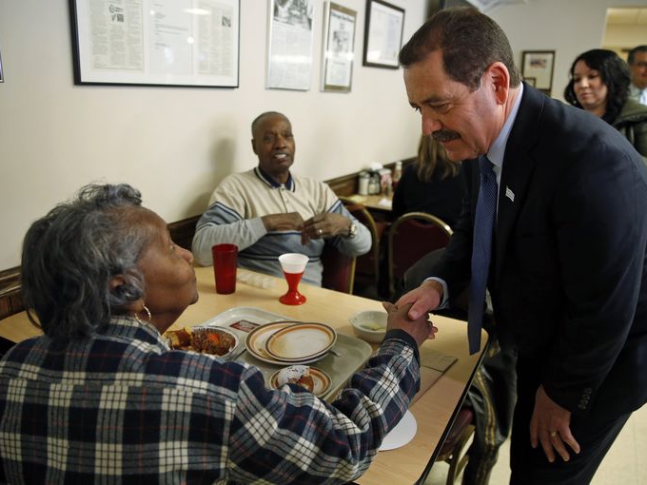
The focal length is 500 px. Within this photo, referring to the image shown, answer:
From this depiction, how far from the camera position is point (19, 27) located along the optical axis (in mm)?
1488

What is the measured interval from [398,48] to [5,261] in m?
3.20

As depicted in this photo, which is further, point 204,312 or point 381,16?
point 381,16

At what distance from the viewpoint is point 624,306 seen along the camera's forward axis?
3.29 feet

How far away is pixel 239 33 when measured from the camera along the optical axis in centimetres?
229

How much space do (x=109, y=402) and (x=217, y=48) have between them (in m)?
1.80

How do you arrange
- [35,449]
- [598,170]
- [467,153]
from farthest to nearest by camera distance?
1. [467,153]
2. [598,170]
3. [35,449]

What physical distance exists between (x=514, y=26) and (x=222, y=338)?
5.44 m

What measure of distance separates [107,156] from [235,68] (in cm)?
78

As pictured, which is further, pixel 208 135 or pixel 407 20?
pixel 407 20

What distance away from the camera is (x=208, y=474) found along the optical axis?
2.49 ft

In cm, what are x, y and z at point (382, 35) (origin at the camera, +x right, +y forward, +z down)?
(42, 358, -148)

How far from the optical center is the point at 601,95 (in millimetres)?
2343

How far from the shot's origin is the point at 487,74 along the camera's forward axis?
1033 millimetres

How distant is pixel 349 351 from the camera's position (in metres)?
1.34

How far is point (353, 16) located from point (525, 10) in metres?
3.16

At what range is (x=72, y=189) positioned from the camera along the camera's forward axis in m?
1.76

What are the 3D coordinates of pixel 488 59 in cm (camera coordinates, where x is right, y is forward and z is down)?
(34, 102, -37)

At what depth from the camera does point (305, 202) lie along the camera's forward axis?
237 cm

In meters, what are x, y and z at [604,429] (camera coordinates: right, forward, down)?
(0.68, 1.20, 0.45)

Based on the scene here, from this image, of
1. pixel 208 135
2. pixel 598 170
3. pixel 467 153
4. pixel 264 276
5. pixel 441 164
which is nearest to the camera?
pixel 598 170

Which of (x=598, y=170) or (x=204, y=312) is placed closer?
(x=598, y=170)

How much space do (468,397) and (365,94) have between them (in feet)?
8.40
